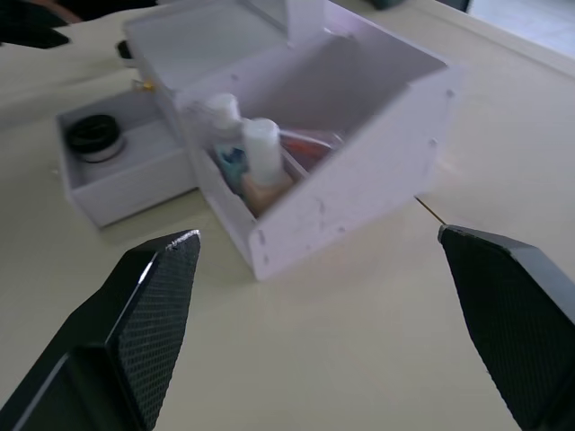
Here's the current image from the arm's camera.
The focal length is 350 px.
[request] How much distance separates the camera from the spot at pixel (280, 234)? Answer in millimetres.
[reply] 268 mm
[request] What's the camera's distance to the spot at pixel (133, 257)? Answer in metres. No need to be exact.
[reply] 0.07 m
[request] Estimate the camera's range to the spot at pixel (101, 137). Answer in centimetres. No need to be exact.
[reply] 36 cm
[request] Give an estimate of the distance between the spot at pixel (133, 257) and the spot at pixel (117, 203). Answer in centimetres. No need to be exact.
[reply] 28 cm
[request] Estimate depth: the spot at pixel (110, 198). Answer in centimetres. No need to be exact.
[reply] 31 cm
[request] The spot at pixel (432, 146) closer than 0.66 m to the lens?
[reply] yes
